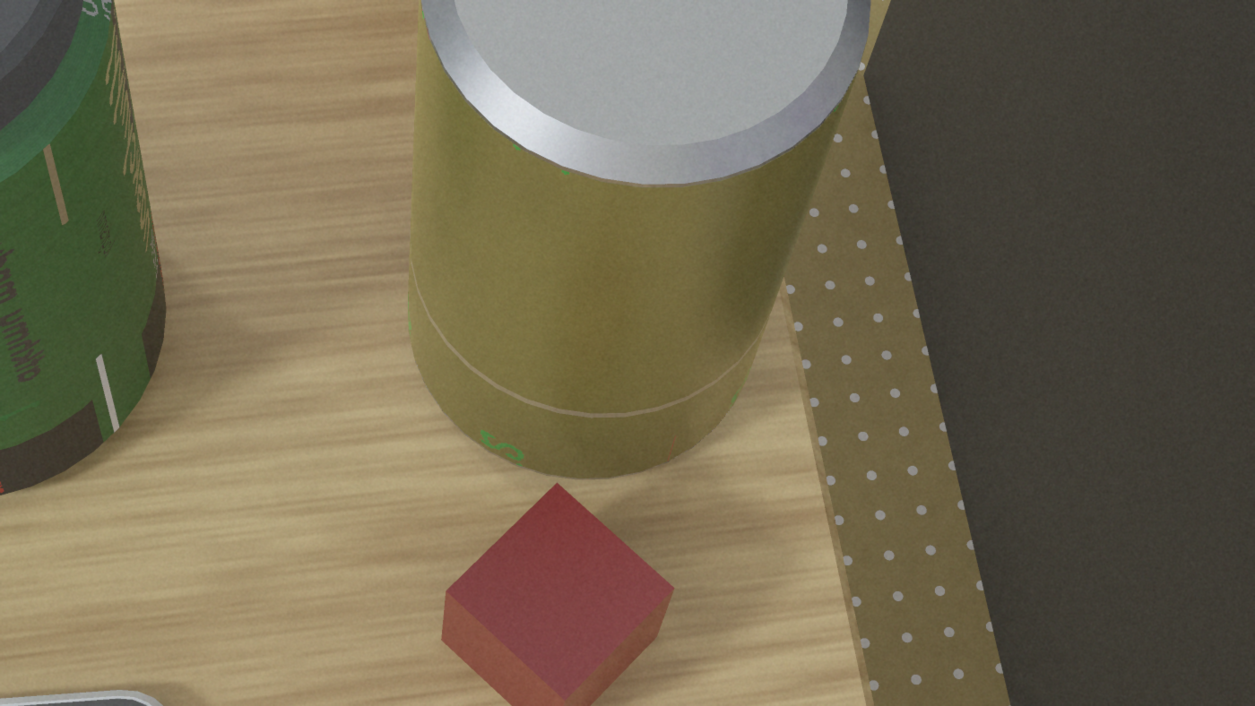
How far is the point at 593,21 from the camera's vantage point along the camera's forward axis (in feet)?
1.111

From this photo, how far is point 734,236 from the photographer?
0.356 metres

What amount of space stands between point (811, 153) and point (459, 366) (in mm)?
92

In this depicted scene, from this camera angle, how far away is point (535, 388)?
0.403 meters

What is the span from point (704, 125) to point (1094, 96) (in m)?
0.825

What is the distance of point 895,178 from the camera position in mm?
1478

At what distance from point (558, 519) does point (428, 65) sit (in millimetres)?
95

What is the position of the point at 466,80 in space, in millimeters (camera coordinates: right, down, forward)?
(-23, -39, 336)

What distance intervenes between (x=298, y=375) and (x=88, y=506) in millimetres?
45

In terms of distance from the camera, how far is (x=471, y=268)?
1.241 feet

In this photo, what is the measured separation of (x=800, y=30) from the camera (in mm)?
342

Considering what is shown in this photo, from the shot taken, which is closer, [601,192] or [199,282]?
[601,192]

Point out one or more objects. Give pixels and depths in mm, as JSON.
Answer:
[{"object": "cube", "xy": [555, 607], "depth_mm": 401}]

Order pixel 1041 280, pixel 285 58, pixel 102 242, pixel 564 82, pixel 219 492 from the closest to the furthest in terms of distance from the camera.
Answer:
pixel 564 82
pixel 102 242
pixel 219 492
pixel 285 58
pixel 1041 280

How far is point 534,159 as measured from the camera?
0.335 meters

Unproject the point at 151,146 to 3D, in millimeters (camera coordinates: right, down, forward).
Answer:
(-92, -40, 461)

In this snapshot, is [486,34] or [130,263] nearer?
[486,34]

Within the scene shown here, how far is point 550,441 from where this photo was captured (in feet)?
1.382
